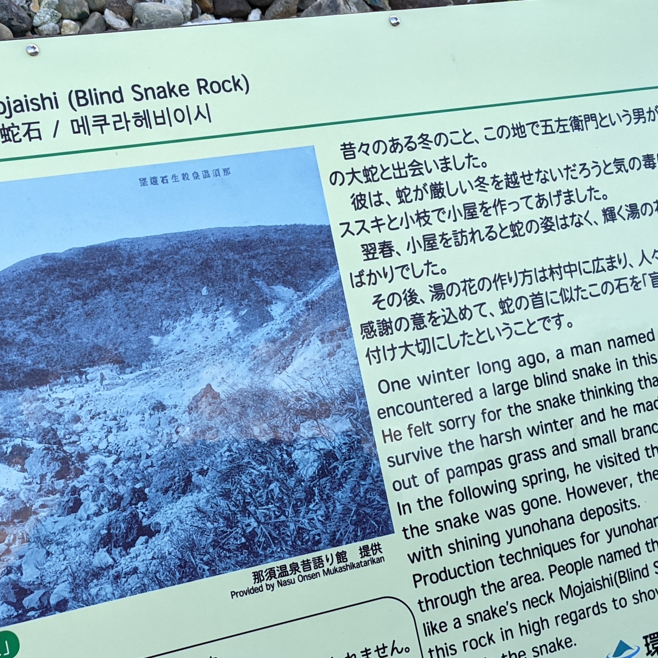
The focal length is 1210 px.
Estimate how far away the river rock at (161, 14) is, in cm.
348.0
